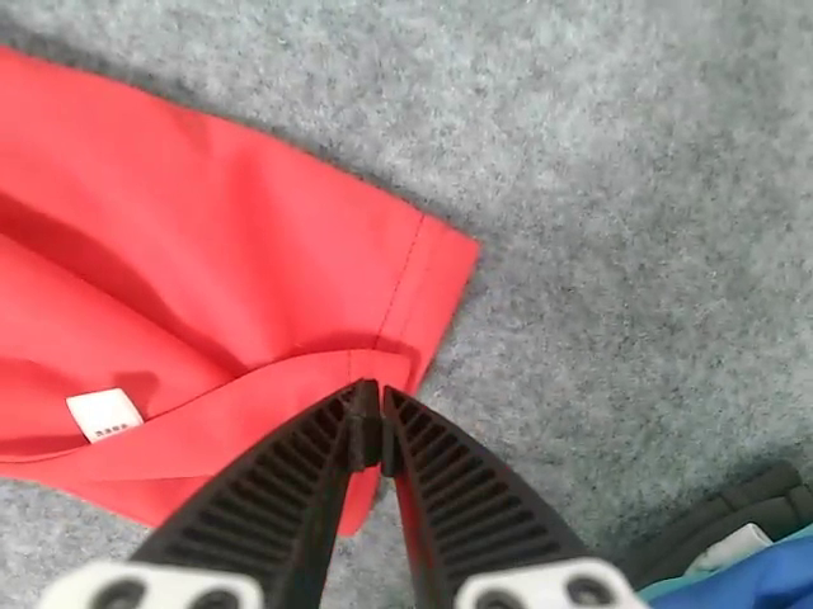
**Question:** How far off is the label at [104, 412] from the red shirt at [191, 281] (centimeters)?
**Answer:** 5 cm

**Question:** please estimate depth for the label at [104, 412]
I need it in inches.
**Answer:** 6 in

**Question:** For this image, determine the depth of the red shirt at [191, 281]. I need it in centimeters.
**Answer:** 16 cm

